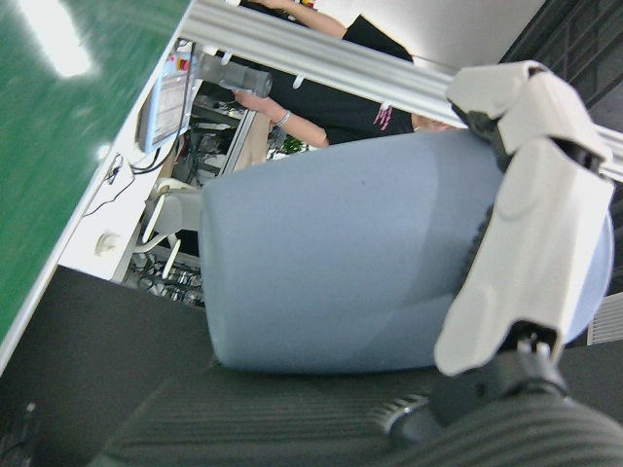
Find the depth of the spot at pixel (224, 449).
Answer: Depth: 7.8cm.
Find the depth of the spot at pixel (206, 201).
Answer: Depth: 12.7cm.
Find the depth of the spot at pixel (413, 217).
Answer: Depth: 10.7cm.
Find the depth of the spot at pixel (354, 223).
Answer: Depth: 10.7cm.
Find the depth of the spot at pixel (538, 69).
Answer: Depth: 10.4cm.
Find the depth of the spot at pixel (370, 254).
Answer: Depth: 10.5cm.
